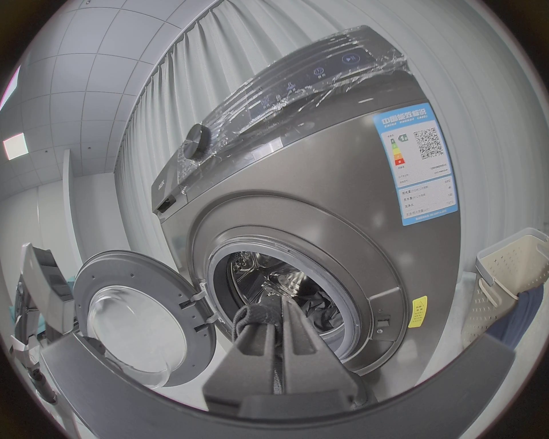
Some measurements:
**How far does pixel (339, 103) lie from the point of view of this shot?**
116 millimeters

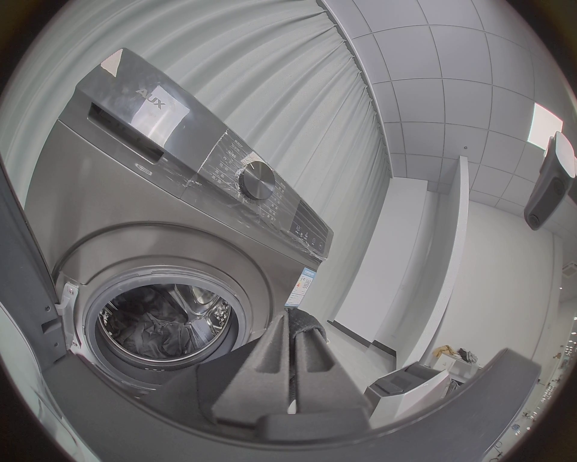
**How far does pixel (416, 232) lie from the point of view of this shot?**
2092 millimeters

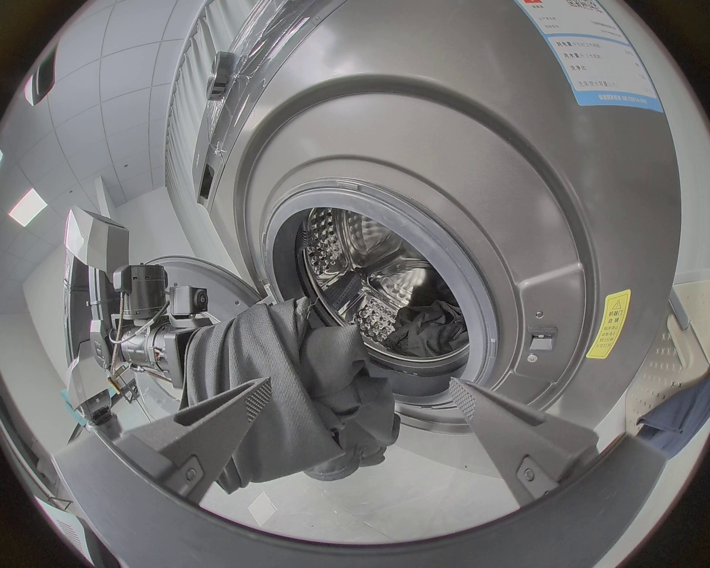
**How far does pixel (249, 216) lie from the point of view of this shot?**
251 millimeters

